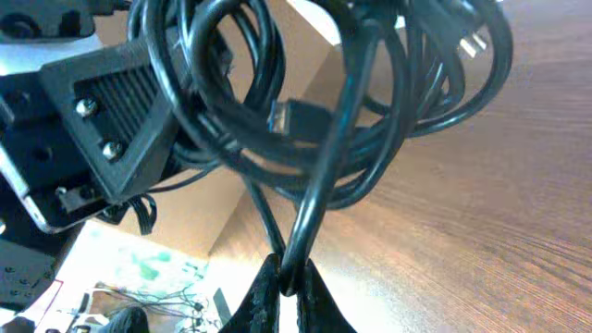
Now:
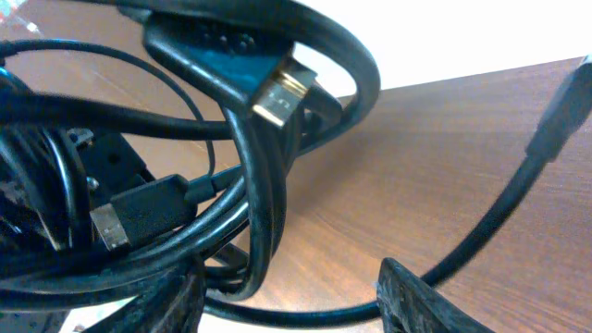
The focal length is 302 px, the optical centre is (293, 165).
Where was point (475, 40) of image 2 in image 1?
out of view
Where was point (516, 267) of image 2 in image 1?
[520, 205]
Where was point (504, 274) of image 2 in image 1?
[507, 212]
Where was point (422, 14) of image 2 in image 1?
out of view
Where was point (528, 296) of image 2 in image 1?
[531, 232]
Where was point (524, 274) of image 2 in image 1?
[529, 211]
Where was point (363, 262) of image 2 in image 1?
[365, 209]
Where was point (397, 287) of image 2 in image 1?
on the gripper
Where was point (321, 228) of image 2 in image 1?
hidden
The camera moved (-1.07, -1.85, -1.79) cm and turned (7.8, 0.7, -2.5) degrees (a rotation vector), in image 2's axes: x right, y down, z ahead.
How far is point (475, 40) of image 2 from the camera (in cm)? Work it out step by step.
Match in image 1: out of view, so can't triangulate
Depth by eye ~ 55.1 cm
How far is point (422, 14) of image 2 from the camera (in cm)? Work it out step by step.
Match in image 1: out of view, so can't triangulate
Depth by eye ~ 57.4 cm
